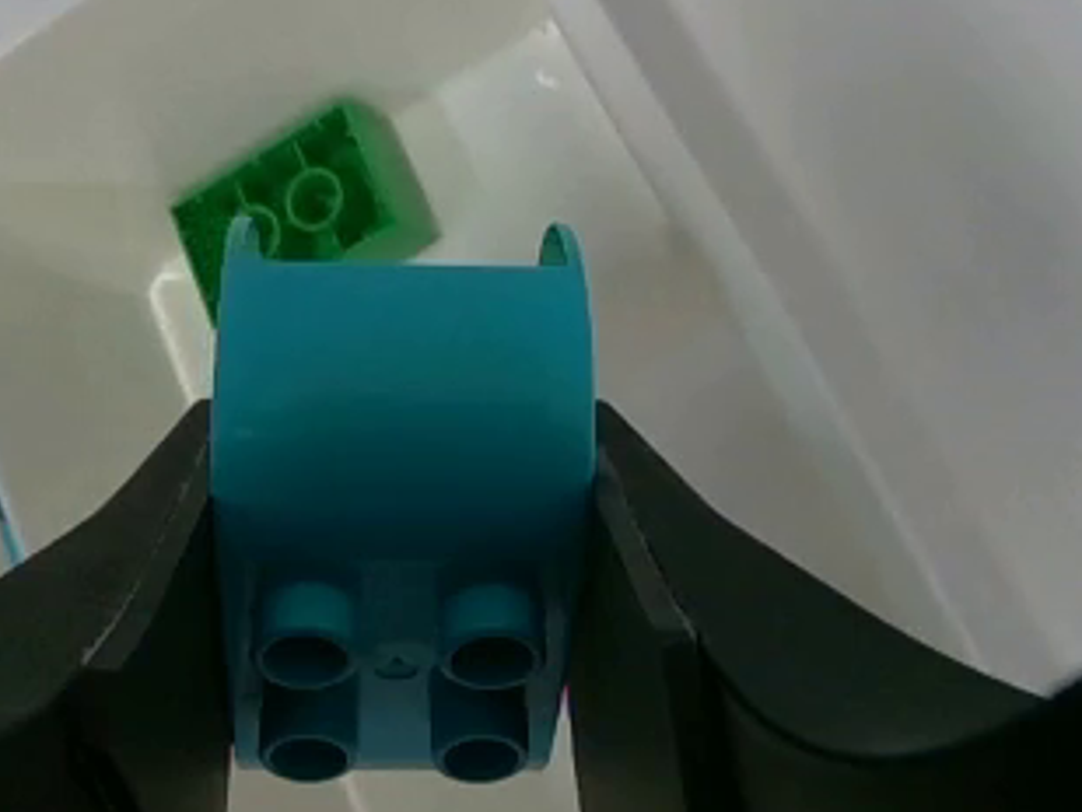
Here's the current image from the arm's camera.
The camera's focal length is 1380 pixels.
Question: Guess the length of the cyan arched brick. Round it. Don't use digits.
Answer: two inches

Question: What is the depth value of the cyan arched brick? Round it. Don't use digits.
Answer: five inches

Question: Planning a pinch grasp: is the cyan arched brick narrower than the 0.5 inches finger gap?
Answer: no

